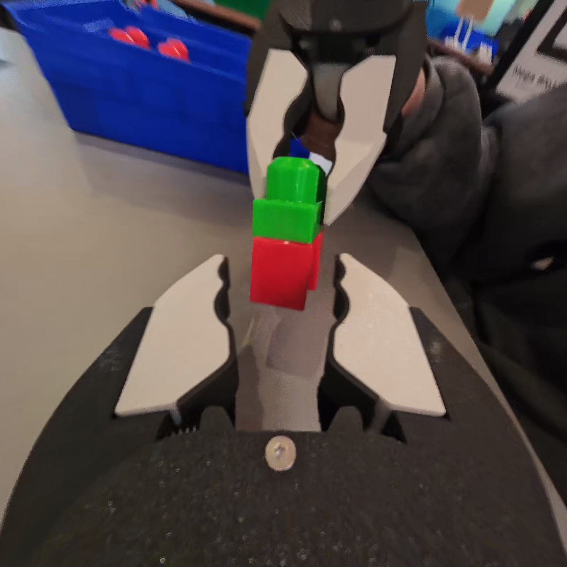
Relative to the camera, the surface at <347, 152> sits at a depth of 13.4 cm.
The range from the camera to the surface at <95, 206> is 23.8 cm.
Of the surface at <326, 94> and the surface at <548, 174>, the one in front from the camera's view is the surface at <326, 94>.
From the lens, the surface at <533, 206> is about 26.6 cm away.
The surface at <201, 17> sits 123.4 cm from the camera.
